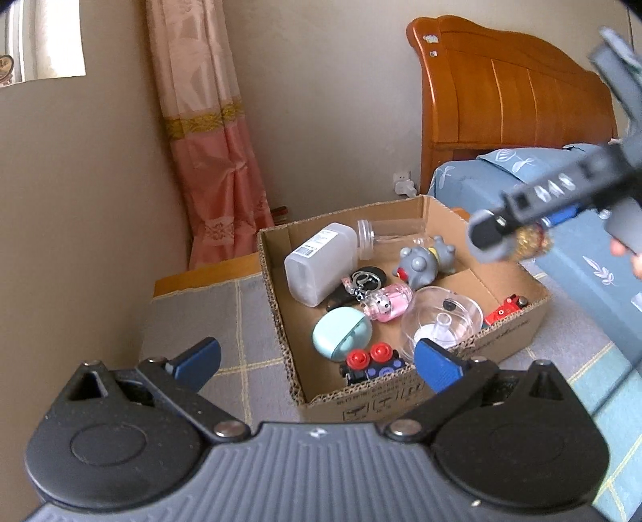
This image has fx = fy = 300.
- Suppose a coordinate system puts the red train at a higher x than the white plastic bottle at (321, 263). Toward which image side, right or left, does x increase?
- right
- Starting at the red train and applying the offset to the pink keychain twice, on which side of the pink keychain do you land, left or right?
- left
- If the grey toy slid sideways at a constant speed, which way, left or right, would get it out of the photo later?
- left
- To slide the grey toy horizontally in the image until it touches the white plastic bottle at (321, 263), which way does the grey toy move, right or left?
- left
